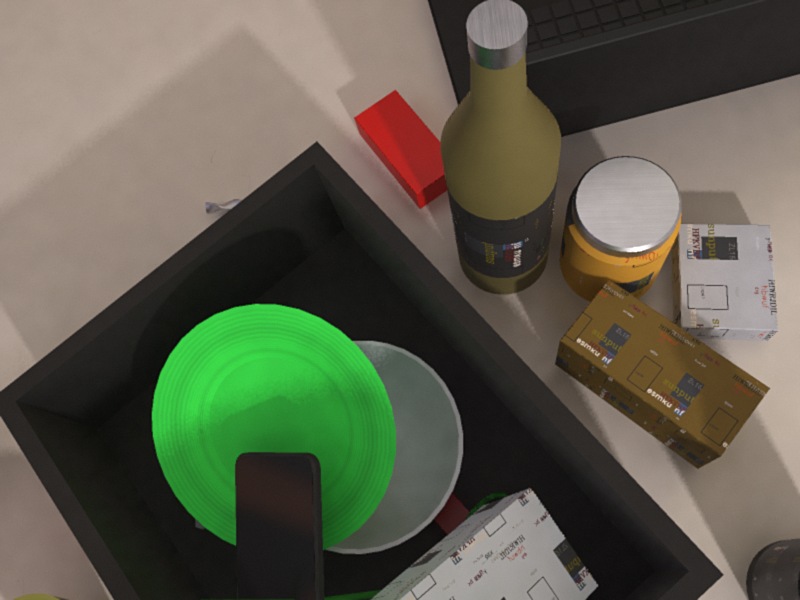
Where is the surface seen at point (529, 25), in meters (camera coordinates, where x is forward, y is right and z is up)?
(0.728, 0.120, 0.254)

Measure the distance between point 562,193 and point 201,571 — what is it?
431 millimetres

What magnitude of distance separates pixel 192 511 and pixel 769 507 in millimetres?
421

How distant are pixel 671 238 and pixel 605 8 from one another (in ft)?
0.919

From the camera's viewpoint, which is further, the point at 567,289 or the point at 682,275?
the point at 567,289

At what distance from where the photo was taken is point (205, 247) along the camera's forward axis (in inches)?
22.73

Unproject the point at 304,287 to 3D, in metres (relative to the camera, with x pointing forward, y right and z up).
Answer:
(0.684, -0.083, 0.011)

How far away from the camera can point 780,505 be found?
58.0 centimetres

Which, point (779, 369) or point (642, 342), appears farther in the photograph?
point (779, 369)

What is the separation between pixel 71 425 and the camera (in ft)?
2.038

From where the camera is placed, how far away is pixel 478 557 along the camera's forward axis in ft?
1.560

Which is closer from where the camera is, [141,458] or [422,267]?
[422,267]

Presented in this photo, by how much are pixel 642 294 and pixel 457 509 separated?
0.227 m

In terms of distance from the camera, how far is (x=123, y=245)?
0.725 metres

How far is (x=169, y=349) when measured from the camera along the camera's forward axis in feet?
2.131

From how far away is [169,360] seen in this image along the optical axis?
1.817 feet

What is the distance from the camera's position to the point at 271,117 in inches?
29.47
